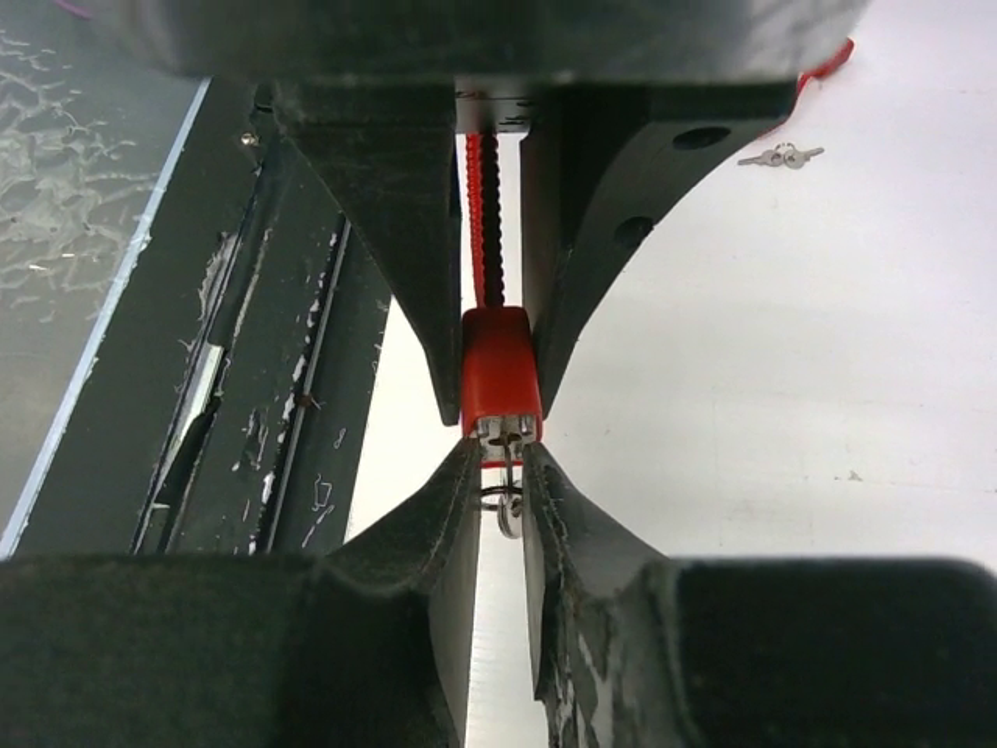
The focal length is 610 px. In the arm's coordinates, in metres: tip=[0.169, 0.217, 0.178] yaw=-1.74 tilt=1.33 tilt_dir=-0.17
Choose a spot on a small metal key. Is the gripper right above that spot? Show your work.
Small metal key: pixel (502, 496)
Spot straight below the gripper: (501, 457)
Offset right in the image ≈ 0.000 m
Offset up in the image ≈ -0.008 m
Image right, in the arm's axes = (cos(yaw), sin(yaw)) = (cos(-1.74), sin(-1.74)) = (-0.168, -0.986)
Image up, in the arm's axes = (-sin(yaw), cos(yaw)) = (0.986, -0.168)
Move = offset right × image right + offset up × image up = 0.000 × (-0.168, -0.986) + (-0.008) × (0.986, -0.168) = (-0.008, 0.001) m
Goal = tip + move = (0.169, 0.217) + (-0.008, 0.001) = (0.161, 0.218) m
Distance to move = √((-0.008)² + 0.001²) = 0.008 m
Lined up (within 0.02 m)? 0.008 < 0.02, so yes
